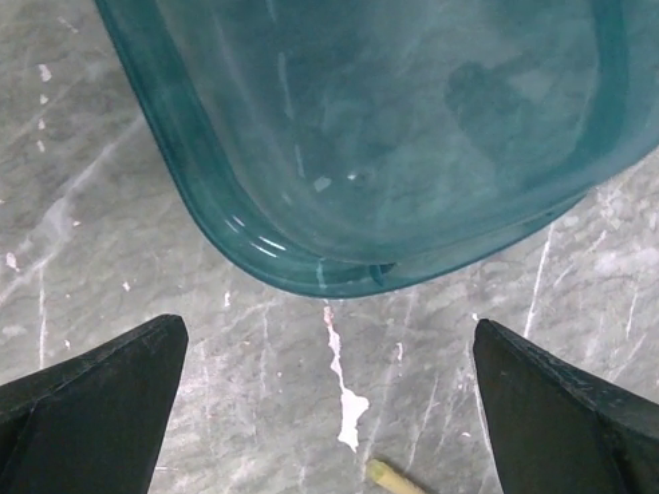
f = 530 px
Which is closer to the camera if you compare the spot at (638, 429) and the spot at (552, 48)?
the spot at (638, 429)
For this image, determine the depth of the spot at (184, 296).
25.7 cm
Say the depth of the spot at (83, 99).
23.2 cm
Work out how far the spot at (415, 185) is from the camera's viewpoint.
27.6 cm
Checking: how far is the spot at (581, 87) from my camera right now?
29.0 cm
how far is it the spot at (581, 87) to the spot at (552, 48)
2.9 cm
